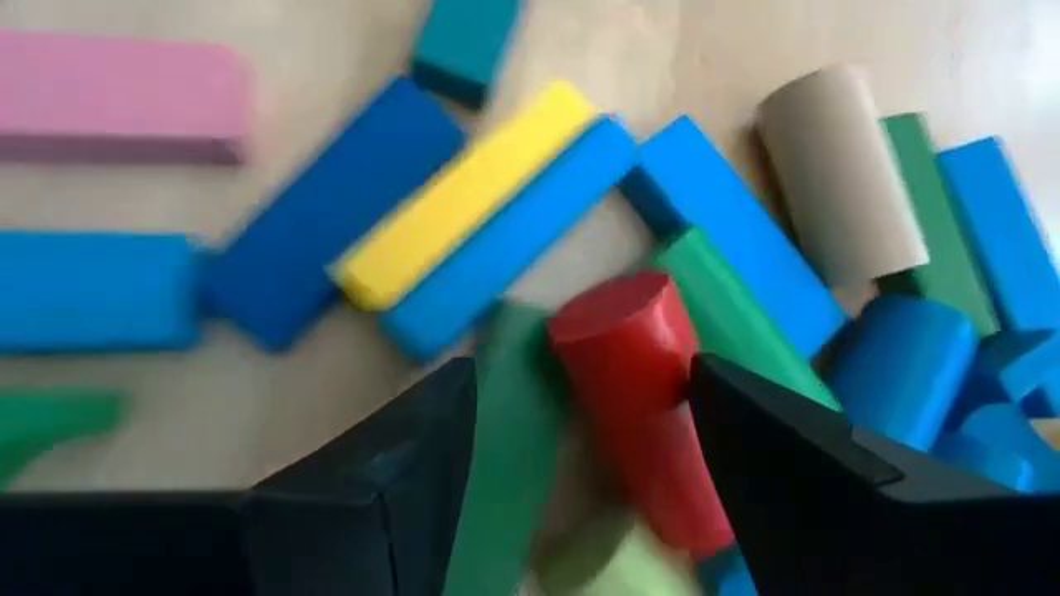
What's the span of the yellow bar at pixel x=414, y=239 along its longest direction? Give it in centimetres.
It's 7.6 cm long.

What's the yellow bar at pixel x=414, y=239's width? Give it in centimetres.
Somewhere near 1.6 cm.

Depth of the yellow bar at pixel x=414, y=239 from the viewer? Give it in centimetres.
The yellow bar at pixel x=414, y=239 sits about 12.1 cm away.

